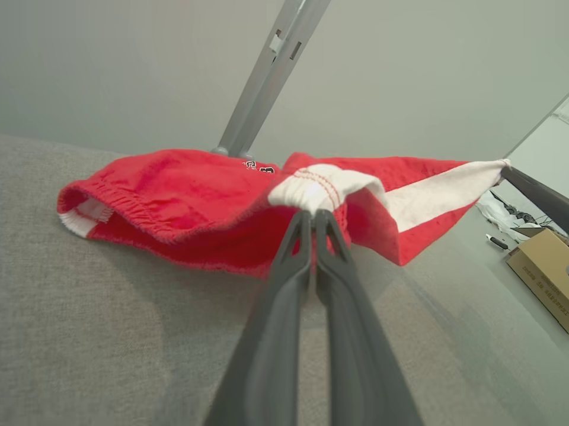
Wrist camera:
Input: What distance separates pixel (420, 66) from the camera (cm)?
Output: 67.1 centimetres.
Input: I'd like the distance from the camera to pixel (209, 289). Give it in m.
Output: 0.219 metres.
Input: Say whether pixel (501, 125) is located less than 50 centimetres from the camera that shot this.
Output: No.
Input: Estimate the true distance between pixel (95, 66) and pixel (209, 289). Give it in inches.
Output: 17.1 inches.
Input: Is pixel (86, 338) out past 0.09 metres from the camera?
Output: Yes.
